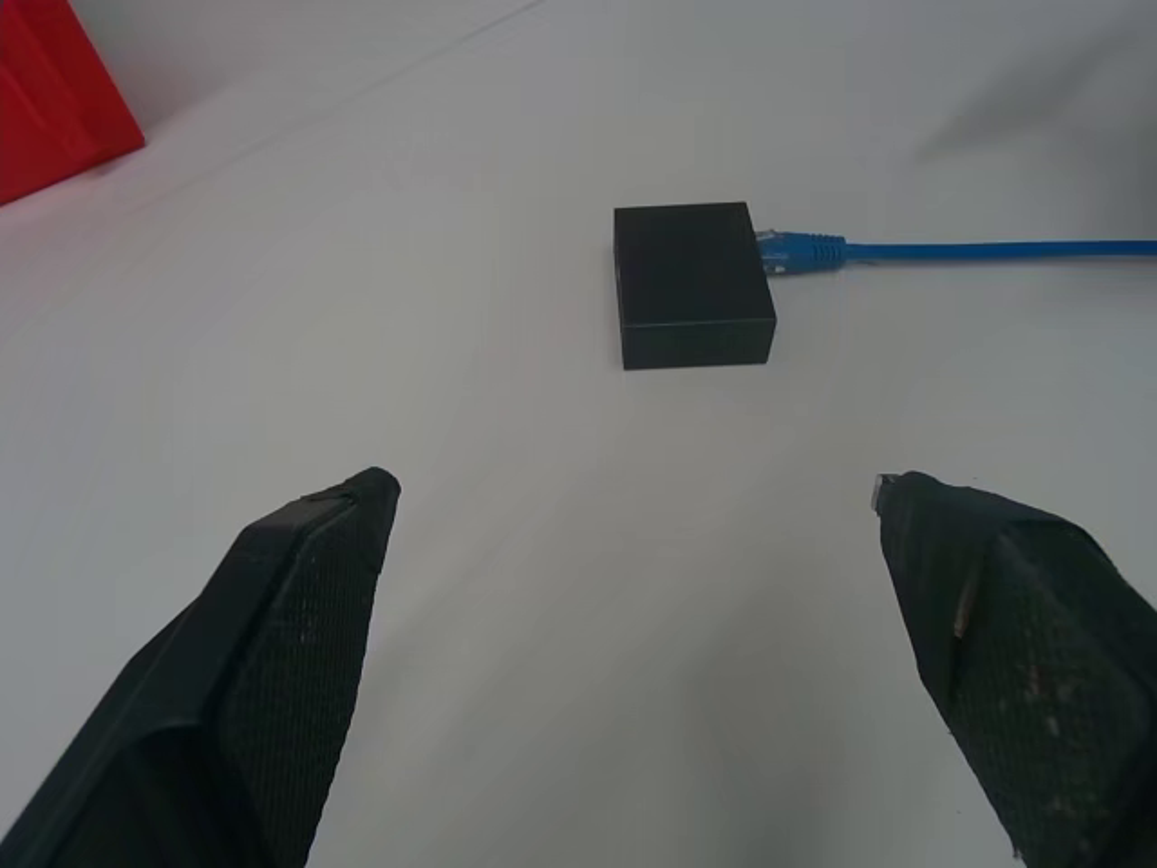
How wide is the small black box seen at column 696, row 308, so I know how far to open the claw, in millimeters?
43
